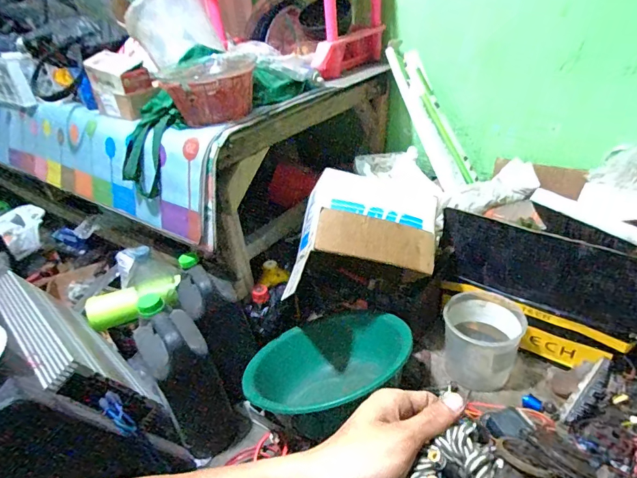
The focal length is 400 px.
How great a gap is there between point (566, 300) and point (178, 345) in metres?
0.815

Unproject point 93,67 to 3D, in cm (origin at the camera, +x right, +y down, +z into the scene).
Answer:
(-52.5, -40.1, 93.4)

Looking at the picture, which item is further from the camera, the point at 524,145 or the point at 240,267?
the point at 524,145

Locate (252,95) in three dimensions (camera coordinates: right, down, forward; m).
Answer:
(-0.144, -0.314, 0.878)

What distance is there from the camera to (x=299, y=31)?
1.094 metres

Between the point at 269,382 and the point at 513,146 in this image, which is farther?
the point at 513,146

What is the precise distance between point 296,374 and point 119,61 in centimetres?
86.9

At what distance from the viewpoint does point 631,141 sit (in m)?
0.967

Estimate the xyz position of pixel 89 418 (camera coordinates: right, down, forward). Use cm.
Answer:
(-36.5, 28.5, 63.7)

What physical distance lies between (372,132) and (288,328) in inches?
26.65

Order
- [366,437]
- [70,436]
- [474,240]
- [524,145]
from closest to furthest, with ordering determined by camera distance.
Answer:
1. [366,437]
2. [70,436]
3. [474,240]
4. [524,145]

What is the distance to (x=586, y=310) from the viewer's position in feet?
2.786

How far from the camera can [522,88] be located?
108.1 cm

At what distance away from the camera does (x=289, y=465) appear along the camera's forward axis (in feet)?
0.874

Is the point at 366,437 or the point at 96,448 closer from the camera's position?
the point at 366,437

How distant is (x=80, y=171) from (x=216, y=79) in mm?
597

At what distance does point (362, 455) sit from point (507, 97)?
111.8cm

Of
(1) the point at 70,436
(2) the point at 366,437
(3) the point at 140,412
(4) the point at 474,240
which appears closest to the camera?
(2) the point at 366,437

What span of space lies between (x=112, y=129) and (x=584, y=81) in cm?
115.4

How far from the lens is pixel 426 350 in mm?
1026

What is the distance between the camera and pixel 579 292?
2.796 feet

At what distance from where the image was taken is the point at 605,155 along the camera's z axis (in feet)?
3.306

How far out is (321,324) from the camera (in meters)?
1.021
